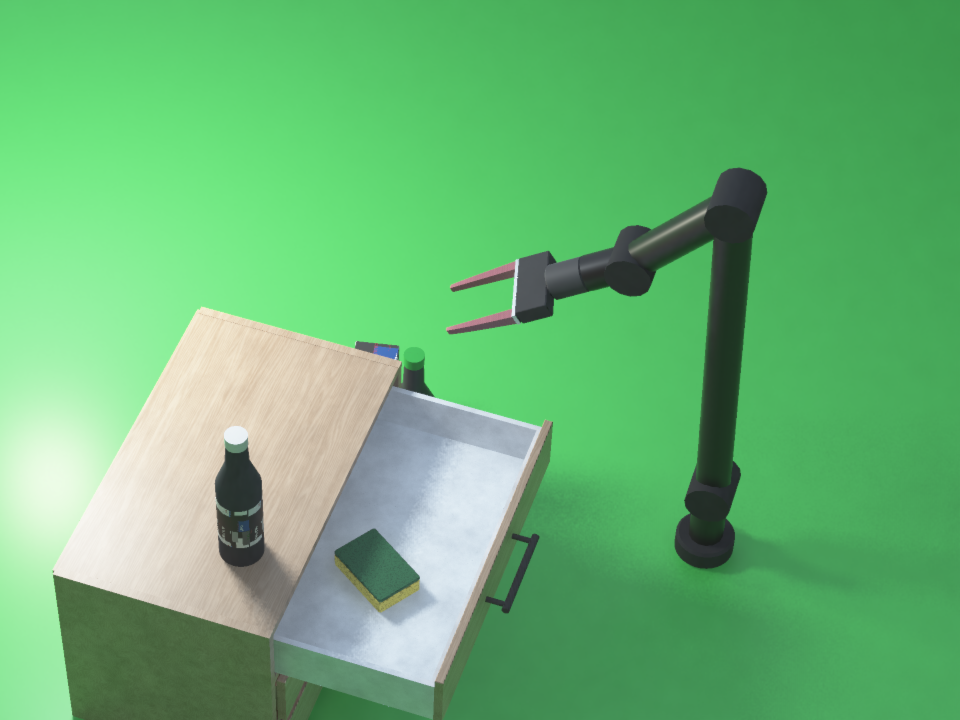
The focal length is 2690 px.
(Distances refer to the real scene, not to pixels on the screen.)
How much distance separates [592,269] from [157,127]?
1.15 metres

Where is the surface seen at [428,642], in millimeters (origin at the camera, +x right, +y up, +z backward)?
(-68, -374, -3561)

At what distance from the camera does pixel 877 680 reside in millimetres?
3817

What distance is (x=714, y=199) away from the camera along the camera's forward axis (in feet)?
11.24

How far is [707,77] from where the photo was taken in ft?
15.26

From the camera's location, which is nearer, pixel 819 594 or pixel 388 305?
pixel 819 594

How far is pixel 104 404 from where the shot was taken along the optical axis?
4110 mm

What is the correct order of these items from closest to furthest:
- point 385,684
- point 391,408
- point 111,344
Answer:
1. point 385,684
2. point 391,408
3. point 111,344

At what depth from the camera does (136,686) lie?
3620 millimetres

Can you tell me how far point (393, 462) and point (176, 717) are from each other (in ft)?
1.52

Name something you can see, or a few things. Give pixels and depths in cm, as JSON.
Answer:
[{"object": "bottle", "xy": [239, 503], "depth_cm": 340.9}]

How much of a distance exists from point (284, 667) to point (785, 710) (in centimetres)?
74.1

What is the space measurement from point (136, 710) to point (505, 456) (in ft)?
2.03

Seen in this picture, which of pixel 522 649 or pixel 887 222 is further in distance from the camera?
pixel 887 222

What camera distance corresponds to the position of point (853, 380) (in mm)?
4196

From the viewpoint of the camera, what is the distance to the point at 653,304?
14.072 feet

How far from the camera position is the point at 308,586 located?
11.861 ft

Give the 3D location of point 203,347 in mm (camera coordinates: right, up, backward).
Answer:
(-387, 17, -3760)
